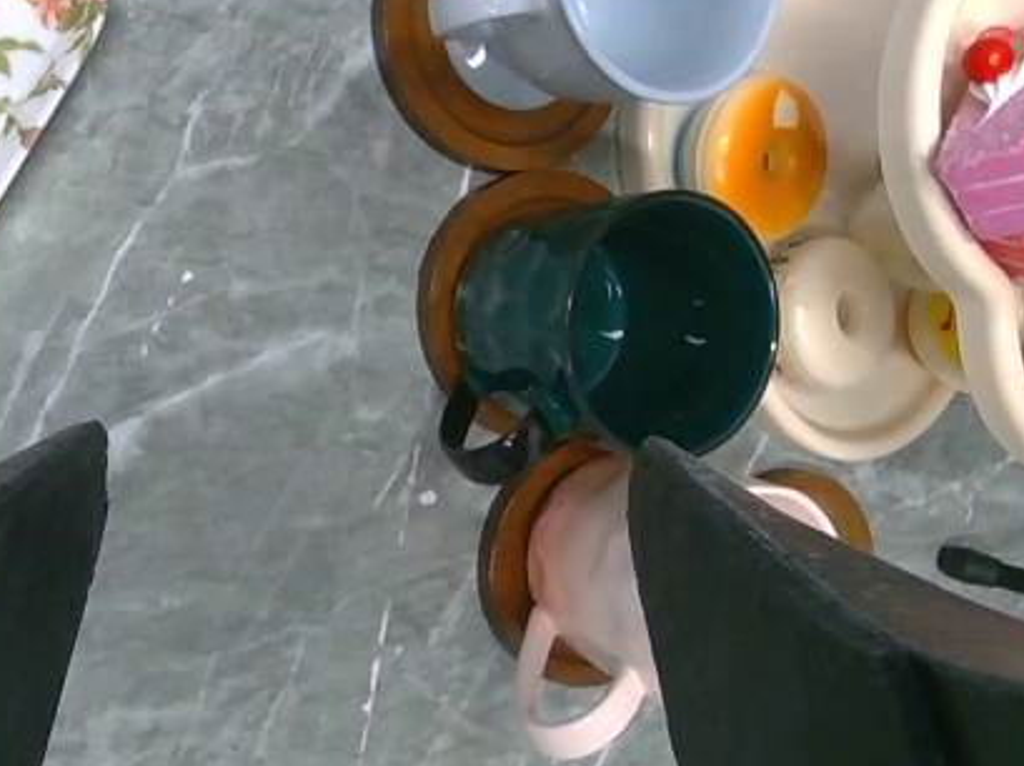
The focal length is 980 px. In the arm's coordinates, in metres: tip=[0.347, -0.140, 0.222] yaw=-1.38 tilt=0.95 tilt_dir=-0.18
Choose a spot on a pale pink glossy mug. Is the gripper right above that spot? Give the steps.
Pale pink glossy mug: pixel (584, 574)
Where the gripper would land: (117, 375)
Gap right in the picture ~ 0.153 m
Gap up in the picture ~ -0.072 m
Picture right, in the arm's axes = (cos(yaw), sin(yaw)) = (cos(-1.38), sin(-1.38)) = (0.190, -0.982)
Picture up, in the arm's axes = (-sin(yaw), cos(yaw)) = (0.982, 0.190)
Move = gap right * picture right + gap up * picture up = 0.153 * (0.190, -0.982) + (-0.072) * (0.982, 0.190) = (-0.042, -0.164) m
Target = tip + move = (0.347, -0.140) + (-0.042, -0.164) = (0.305, -0.304) m
Distance to move = sqrt((-0.042)**2 + (-0.164)**2) = 0.169 m
Lined up (within 0.02 m)? 0.169 >= 0.02, so no
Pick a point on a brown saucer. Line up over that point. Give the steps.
Brown saucer: pixel (489, 136)
Where the gripper would land: (117, 375)
Gap right in the picture ~ 0.136 m
Gap up in the picture ~ 0.090 m
Picture right, in the arm's axes = (cos(yaw), sin(yaw)) = (cos(-1.38), sin(-1.38)) = (0.190, -0.982)
Picture up, in the arm's axes = (-sin(yaw), cos(yaw)) = (0.982, 0.190)
Move = gap right * picture right + gap up * picture up = 0.136 * (0.190, -0.982) + 0.090 * (0.982, 0.190) = (0.114, -0.116) m
Target = tip + move = (0.347, -0.140) + (0.114, -0.116) = (0.461, -0.256) m
Distance to move = sqrt(0.114**2 + (-0.116)**2) = 0.163 m
Already lined up (within 0.02 m)? 0.163 >= 0.02, so no
